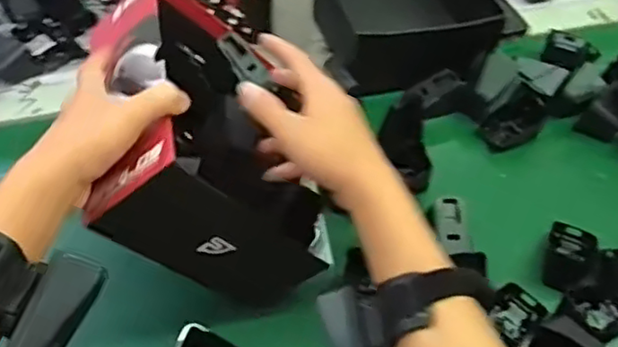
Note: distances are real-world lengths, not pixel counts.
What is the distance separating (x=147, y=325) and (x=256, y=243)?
7.48 inches

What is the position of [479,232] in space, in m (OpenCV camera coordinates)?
(0.172, 0.060, 0.668)

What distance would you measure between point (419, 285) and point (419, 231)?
45 mm

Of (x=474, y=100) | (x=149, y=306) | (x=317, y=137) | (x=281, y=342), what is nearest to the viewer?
(x=317, y=137)

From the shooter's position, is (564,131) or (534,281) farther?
(564,131)

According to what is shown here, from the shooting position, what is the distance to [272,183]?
53.0 centimetres

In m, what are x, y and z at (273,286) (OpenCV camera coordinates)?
(-0.031, 0.096, 0.562)

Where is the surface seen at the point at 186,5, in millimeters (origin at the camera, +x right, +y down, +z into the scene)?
(-111, -152, 591)

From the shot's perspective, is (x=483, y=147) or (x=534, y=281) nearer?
(x=534, y=281)

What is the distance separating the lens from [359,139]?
46.6cm

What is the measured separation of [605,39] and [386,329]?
0.616 metres

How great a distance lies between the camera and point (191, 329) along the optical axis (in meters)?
0.525

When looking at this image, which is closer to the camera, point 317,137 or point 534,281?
point 317,137

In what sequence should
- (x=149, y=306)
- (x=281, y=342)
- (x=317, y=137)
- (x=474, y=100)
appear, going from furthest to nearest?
1. (x=474, y=100)
2. (x=149, y=306)
3. (x=281, y=342)
4. (x=317, y=137)

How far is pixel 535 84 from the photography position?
28.98 inches

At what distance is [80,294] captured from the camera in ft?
1.225

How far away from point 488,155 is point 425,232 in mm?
336

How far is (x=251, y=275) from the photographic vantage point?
554 mm

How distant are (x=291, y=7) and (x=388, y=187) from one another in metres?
0.368

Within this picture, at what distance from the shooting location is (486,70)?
72.7 centimetres

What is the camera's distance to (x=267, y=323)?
58.6 cm

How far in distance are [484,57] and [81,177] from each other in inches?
18.77

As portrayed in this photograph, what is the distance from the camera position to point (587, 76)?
75.8 cm
